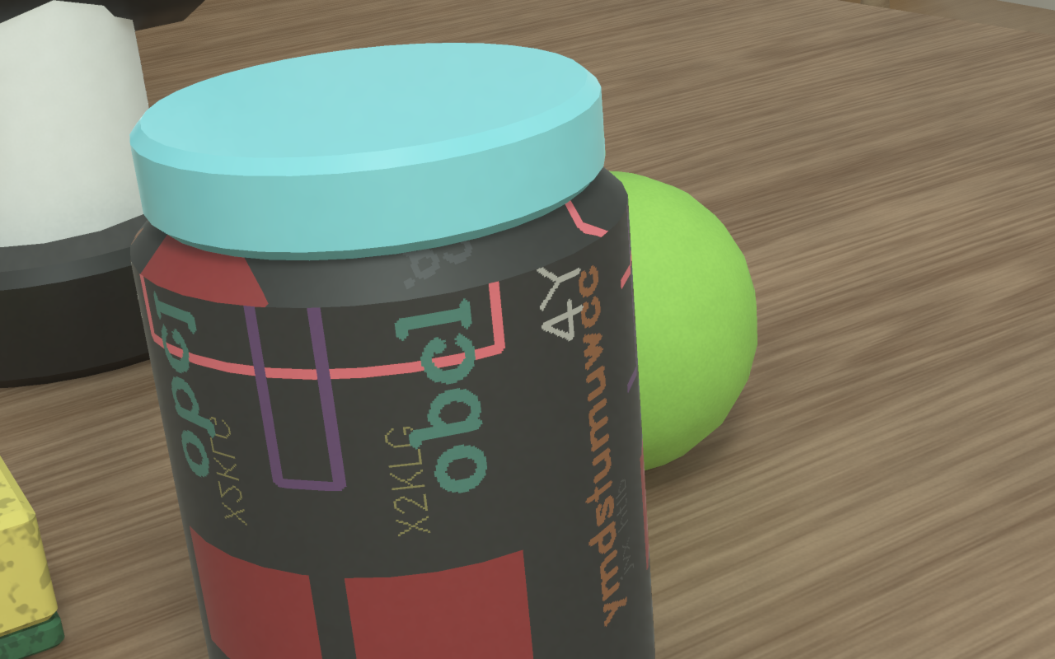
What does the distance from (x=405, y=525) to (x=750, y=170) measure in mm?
370

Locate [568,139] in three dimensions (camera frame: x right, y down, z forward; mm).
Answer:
(6, -28, 218)

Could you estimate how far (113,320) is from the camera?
426mm

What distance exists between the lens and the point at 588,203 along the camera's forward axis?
8.95 inches

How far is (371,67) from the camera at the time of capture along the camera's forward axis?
251mm

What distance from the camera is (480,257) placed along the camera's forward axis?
0.211 metres

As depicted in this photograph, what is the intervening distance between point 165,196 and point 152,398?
21.0 centimetres

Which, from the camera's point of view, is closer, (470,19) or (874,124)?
(874,124)

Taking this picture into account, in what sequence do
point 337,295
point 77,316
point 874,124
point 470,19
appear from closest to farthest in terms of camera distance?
point 337,295 → point 77,316 → point 874,124 → point 470,19

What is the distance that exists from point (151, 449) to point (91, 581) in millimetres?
63

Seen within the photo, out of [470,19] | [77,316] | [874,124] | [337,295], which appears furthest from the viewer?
[470,19]

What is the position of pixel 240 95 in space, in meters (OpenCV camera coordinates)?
(-0.046, -0.038, 0.241)

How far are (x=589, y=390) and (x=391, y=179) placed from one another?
4.8 cm

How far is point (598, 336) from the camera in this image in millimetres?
227

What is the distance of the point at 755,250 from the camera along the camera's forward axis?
48.4 cm

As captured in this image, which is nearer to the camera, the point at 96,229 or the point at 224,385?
the point at 224,385

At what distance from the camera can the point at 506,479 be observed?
22.1 centimetres

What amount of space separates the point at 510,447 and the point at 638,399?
36mm

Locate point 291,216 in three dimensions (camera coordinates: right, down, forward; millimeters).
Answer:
(-32, -15, 205)

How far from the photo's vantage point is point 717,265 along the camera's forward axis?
326mm

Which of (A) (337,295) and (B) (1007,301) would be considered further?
(B) (1007,301)

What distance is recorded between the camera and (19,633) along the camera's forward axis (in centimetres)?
29.9

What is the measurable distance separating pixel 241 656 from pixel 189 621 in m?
0.073
